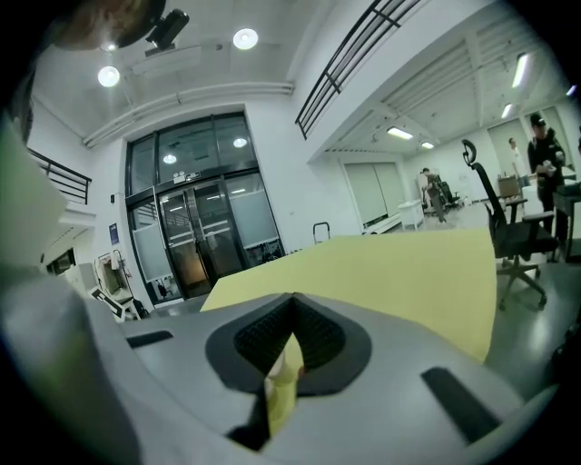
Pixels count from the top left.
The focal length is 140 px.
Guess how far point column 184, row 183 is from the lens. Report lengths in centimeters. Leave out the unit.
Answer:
256.9
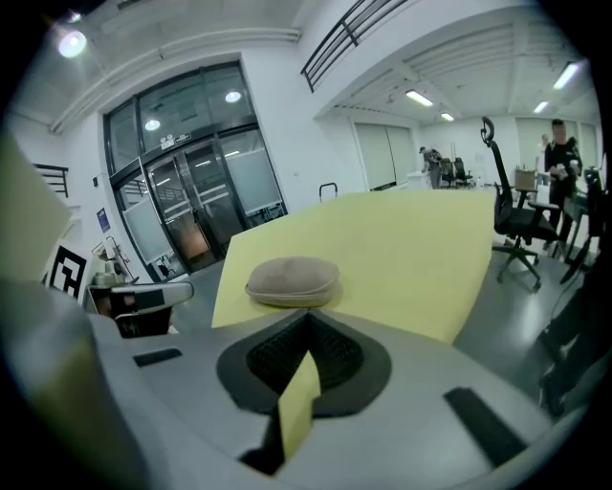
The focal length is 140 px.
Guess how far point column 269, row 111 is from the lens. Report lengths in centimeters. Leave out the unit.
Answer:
231.5
